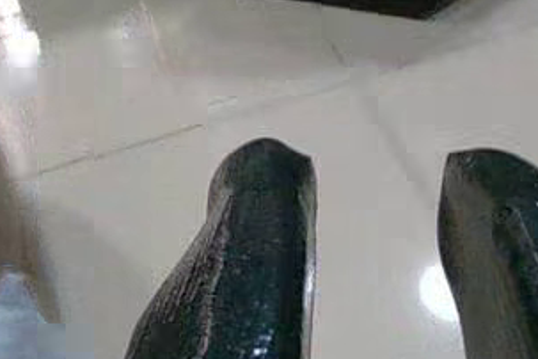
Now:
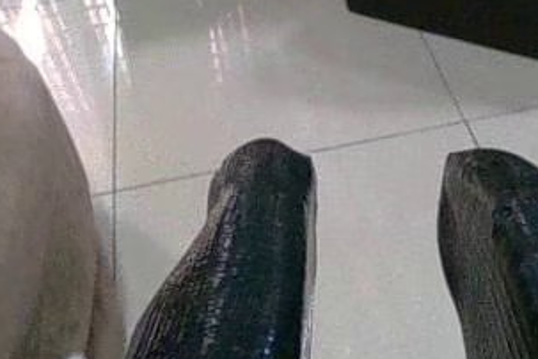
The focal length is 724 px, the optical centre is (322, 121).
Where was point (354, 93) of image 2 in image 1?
[253, 64]
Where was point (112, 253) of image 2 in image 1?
[38, 230]
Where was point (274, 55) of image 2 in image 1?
[176, 38]
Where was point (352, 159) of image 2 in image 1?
[256, 122]
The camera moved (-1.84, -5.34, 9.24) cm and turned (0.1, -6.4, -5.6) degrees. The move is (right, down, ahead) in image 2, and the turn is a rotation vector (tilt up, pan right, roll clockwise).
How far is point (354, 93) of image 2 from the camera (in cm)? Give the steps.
In image 1: (253, 64)
Lens distortion: small
Without the rotation = (253, 64) rotated by (-0.1, 6.4, 5.6) degrees = (340, 63)
Disparity in y = 63 - 93 = -30 px
Pixels from centre = 63 - 121 = -58 px
Depth = (focal length * move down - pixels from centre * move ahead) / disparity = (724 * (-5.34) - (-58) * 9.24) / (-30) = (-3866.16 - (-535.92)) / (-30) = -3330.24 / (-30) = 111.0 cm
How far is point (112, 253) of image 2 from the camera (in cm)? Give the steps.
In image 1: (38, 230)
Lens distortion: small
Without the rotation = (38, 230) rotated by (-0.1, 6.4, 5.6) degrees = (119, 204)
Disparity in y = 204 - 253 = -49 px
Pixels from centre = 204 - 121 = 83 px
Depth = (focal length * move down - pixels from centre * move ahead) / disparity = (724 * (-5.34) - 83 * 9.24) / (-49) = (-3866.16 - 766.92) / (-49) = -4633.08 / (-49) = 94.6 cm
